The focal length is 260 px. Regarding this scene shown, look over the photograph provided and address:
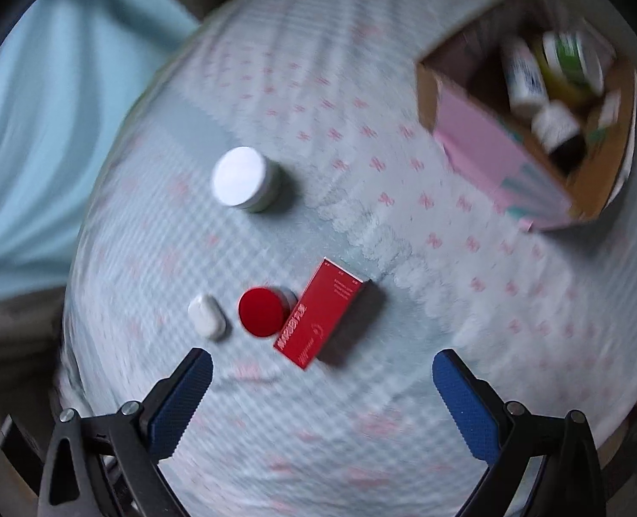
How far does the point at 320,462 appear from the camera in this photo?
25.8 cm

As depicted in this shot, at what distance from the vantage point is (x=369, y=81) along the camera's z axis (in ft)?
0.822

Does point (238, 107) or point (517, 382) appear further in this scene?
point (238, 107)

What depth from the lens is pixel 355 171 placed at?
0.260 m

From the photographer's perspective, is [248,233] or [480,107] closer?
[480,107]

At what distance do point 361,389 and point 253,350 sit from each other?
0.135 m

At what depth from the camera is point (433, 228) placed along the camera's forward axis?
0.765 ft

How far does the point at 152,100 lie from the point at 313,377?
568 mm

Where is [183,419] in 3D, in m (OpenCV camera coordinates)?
(-0.052, 0.060, 0.076)

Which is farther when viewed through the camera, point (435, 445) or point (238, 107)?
point (238, 107)

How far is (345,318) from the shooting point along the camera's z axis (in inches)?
10.24

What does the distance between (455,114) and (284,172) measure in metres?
0.192

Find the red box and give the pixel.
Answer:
(322,312)

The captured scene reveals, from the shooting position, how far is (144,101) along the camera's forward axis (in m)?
0.387

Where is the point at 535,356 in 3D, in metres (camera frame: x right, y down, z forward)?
(0.223, 0.095, 0.185)

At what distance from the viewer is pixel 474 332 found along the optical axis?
0.704 ft

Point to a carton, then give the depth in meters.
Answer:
(483,143), 0.160 meters

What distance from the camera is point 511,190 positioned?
0.583ft

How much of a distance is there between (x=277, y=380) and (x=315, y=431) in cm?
7.9
